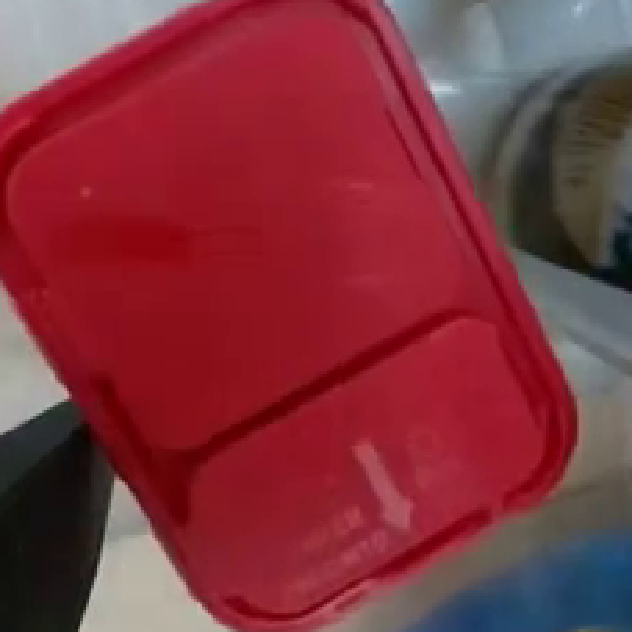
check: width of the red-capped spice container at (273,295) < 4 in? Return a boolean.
True
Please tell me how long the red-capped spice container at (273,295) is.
Somewhere around 6.3 cm.
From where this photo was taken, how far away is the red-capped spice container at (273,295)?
Looks like 9.1 cm.
